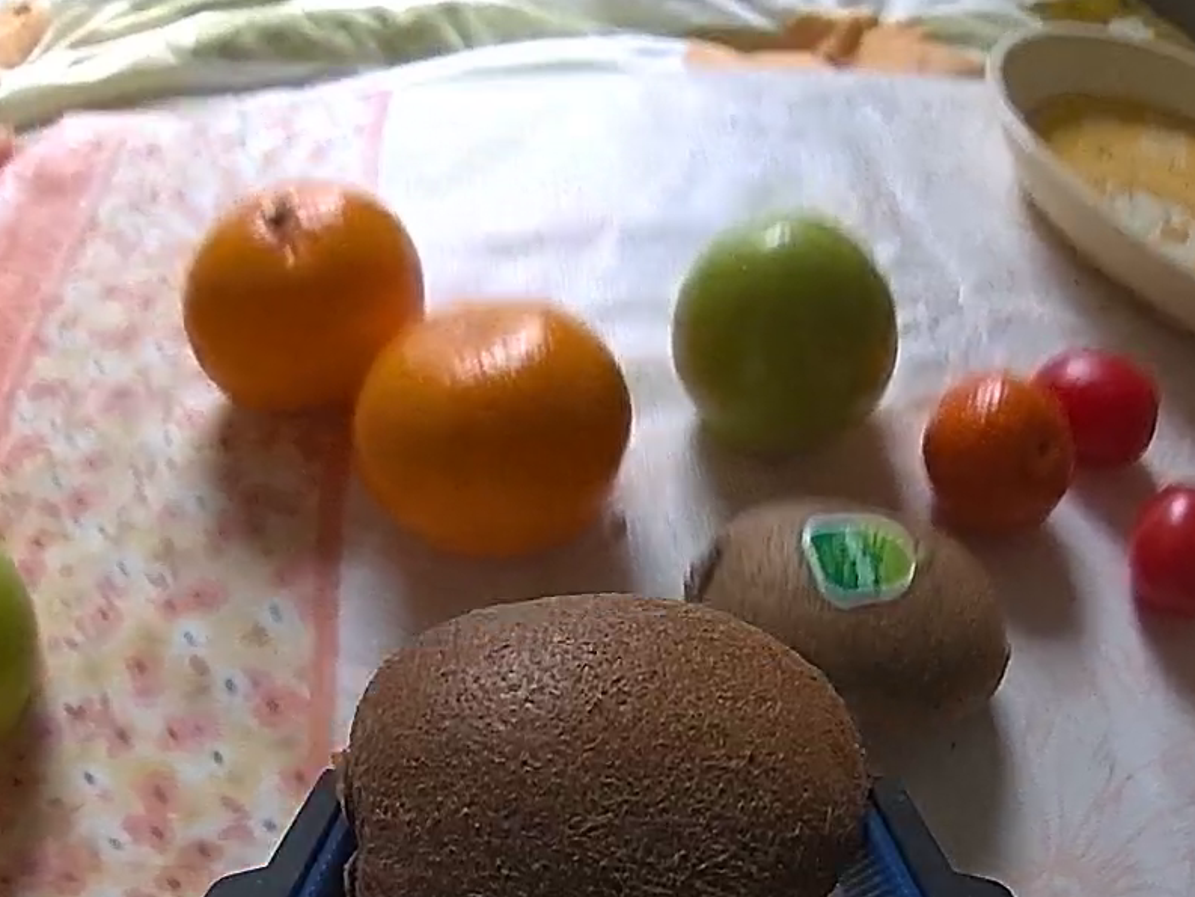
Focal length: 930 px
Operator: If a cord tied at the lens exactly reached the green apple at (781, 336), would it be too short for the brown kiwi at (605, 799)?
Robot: no
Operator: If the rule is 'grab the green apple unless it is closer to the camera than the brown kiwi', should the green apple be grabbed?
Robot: yes
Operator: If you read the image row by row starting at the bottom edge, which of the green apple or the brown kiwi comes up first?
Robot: the brown kiwi
